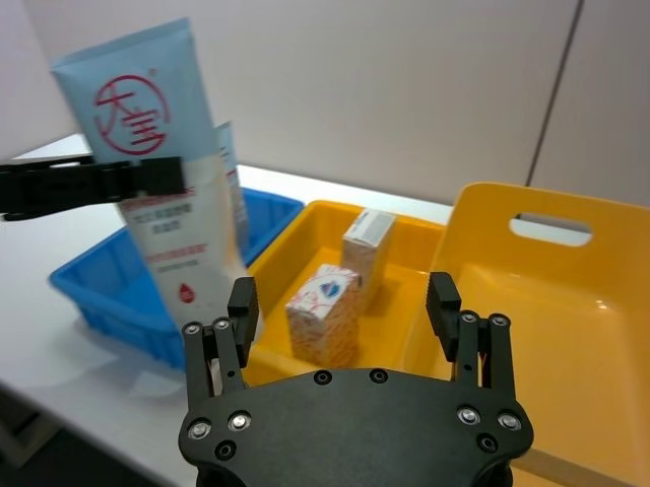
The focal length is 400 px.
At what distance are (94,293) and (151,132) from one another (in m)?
0.264

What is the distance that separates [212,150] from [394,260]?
0.343 meters

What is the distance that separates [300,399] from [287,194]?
0.576 m

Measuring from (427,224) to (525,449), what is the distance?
1.241 feet

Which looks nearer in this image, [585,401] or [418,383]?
[418,383]

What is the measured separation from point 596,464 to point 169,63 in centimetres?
40.6

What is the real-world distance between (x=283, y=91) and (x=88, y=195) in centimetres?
50.5

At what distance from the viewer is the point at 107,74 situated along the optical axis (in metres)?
0.177

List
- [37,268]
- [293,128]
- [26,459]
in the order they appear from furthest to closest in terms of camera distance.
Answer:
[26,459]
[293,128]
[37,268]

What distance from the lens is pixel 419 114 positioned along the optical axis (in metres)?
0.568

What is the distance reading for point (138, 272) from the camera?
50.5cm

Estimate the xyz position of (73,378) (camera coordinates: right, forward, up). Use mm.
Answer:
(-249, 388, -135)

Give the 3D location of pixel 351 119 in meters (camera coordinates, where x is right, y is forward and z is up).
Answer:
(0.039, 0.617, 0.190)

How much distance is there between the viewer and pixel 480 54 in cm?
49.0

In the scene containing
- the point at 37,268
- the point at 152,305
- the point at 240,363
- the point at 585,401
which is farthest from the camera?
the point at 37,268

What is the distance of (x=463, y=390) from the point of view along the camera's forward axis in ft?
0.373

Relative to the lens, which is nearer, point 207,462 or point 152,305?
point 207,462

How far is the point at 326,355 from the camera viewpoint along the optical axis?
33.1 centimetres

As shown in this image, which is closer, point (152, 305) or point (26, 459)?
point (152, 305)

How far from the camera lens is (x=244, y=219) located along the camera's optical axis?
0.488 m

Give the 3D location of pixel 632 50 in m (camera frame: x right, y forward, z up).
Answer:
(0.330, 0.427, 0.207)

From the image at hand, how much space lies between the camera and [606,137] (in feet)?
1.587

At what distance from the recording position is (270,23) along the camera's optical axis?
22.73 inches
